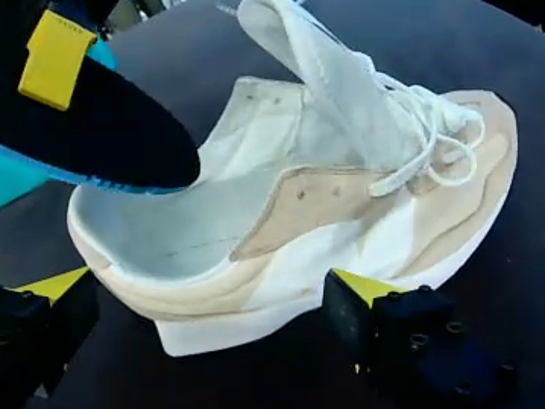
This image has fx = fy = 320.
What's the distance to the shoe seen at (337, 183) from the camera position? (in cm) 12.1 cm
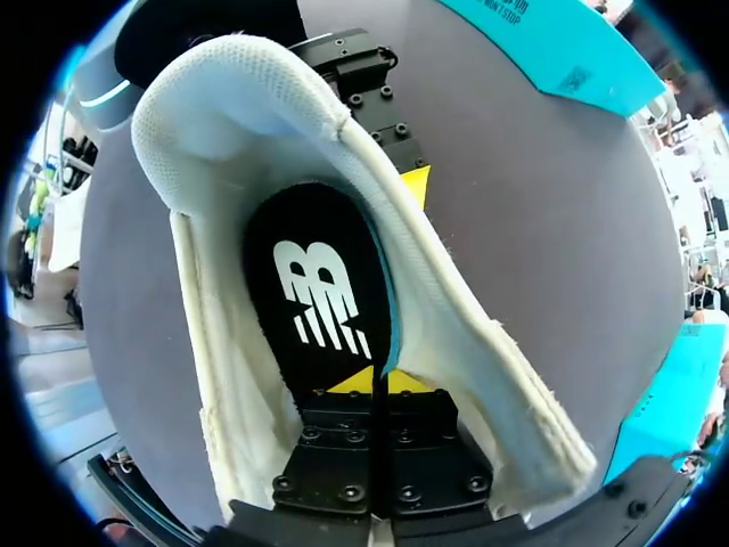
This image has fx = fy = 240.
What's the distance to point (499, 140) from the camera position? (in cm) 14.7 cm
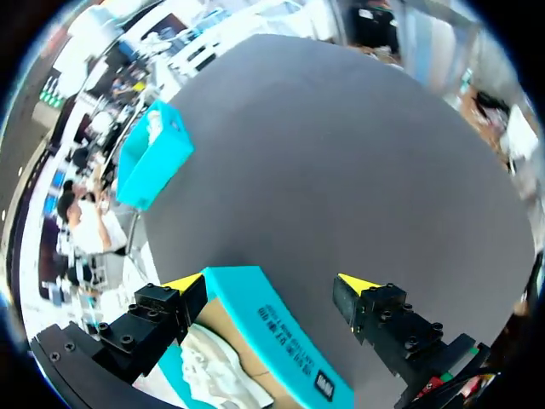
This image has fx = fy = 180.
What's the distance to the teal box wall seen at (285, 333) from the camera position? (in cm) 23.0 cm
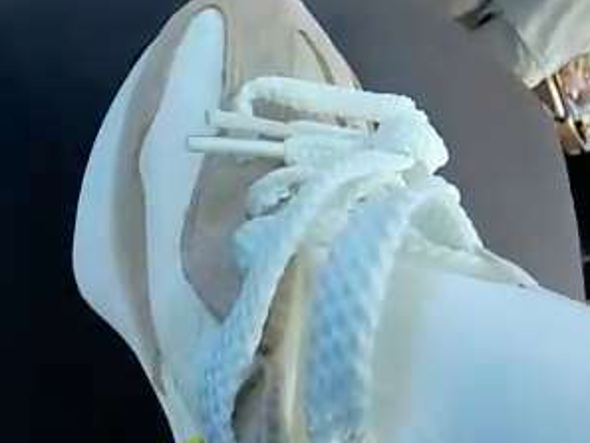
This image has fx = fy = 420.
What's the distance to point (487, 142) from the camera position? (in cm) 44.4 cm
